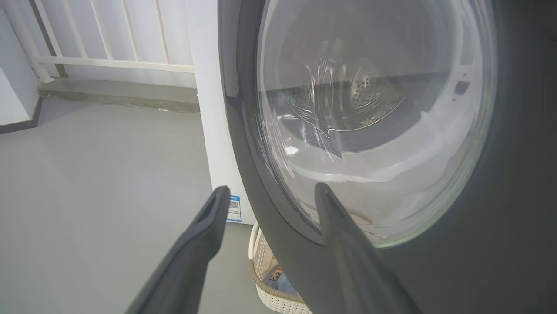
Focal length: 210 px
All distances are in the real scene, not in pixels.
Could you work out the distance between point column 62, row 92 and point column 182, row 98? 769 mm
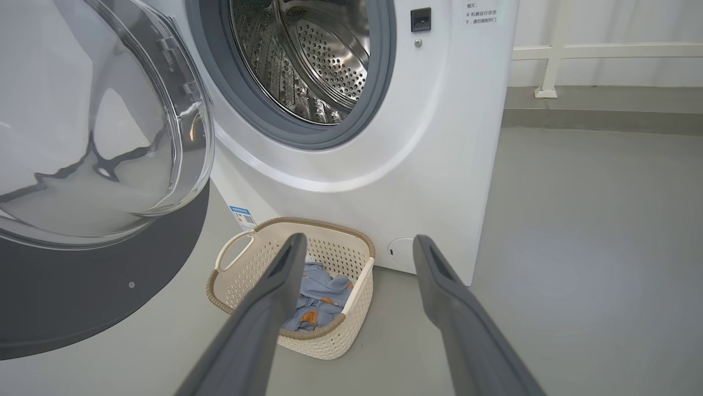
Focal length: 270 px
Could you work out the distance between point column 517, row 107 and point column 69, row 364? 1439 mm
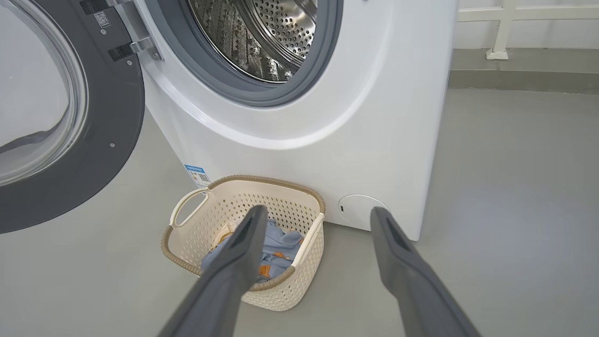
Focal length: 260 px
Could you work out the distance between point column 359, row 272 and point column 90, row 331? 555 mm
